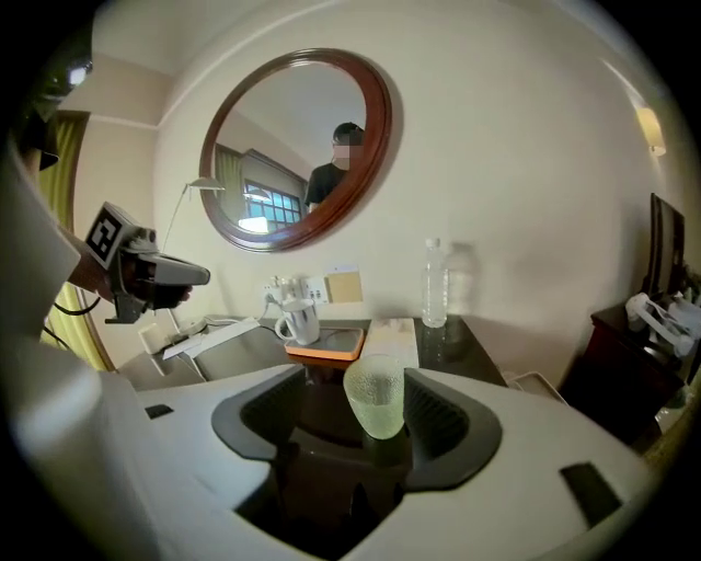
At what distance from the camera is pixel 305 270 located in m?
0.517

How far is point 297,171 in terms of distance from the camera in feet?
1.402

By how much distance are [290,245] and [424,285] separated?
40.0cm

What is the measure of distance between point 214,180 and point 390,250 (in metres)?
0.584

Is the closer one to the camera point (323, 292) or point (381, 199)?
point (381, 199)

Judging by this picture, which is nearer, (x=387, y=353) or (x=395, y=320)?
(x=387, y=353)

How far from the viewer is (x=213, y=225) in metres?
0.529

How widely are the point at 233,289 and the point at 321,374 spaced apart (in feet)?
1.893

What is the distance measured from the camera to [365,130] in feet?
1.136

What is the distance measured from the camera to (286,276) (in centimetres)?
54.0

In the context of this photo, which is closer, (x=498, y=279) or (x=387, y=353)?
(x=387, y=353)

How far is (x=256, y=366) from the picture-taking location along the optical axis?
0.332 meters

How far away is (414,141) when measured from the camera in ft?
1.133

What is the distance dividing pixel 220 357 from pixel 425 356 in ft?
1.712

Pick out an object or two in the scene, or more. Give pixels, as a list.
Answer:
- cup [377, 396]

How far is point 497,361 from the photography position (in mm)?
450

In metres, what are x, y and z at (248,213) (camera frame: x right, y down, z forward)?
(-0.380, -0.254, 0.506)

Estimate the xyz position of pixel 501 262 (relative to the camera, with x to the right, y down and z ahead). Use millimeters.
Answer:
(420, -62, 378)
